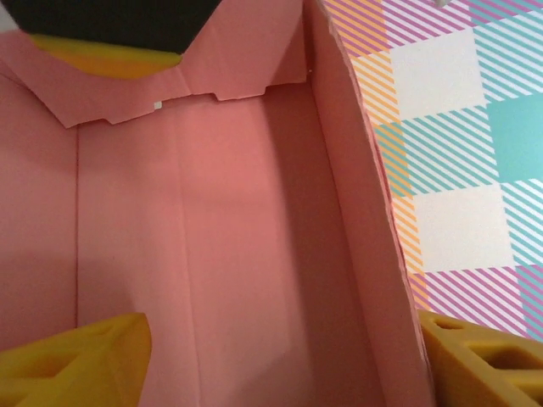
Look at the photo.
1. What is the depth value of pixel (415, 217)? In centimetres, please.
36.6 centimetres.
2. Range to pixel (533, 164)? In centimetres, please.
33.3 centimetres.
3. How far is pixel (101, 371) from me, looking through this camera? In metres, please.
0.069 metres.
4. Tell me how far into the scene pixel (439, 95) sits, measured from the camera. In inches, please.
14.3 inches.
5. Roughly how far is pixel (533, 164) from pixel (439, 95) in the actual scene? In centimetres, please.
11.7 centimetres.
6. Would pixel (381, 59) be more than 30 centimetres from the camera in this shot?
Yep.
